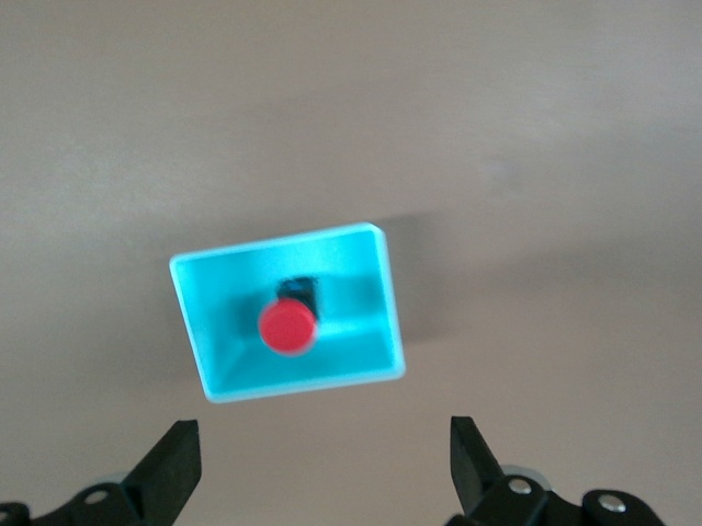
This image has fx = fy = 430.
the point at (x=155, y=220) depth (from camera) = 0.352 m
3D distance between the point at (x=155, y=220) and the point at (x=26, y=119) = 0.125 m
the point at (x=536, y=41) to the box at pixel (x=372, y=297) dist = 0.234 m
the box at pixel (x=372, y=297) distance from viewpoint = 0.361 m
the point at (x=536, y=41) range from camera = 0.315 m
